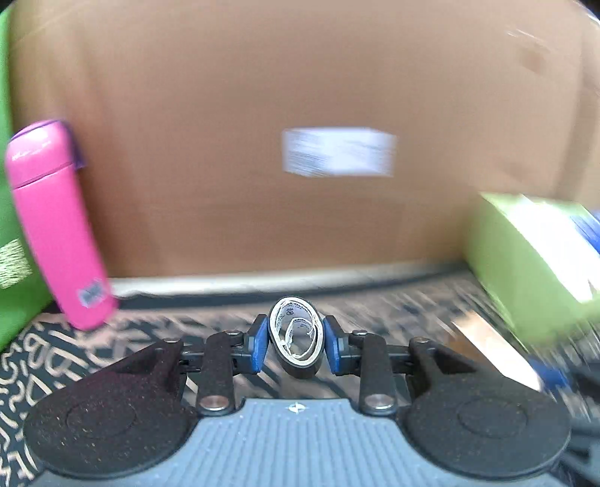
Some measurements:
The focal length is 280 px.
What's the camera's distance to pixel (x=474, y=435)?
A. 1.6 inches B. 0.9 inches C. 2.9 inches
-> A.
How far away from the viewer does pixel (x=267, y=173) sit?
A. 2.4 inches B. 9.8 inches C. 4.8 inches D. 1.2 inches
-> B.
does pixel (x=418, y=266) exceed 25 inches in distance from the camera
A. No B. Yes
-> A.
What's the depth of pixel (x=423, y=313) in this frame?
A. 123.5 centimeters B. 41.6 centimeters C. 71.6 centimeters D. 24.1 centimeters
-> D.
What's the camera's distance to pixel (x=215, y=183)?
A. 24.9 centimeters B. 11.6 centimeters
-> A.
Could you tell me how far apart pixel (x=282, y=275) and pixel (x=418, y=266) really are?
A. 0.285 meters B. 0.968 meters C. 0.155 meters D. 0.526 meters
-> C.
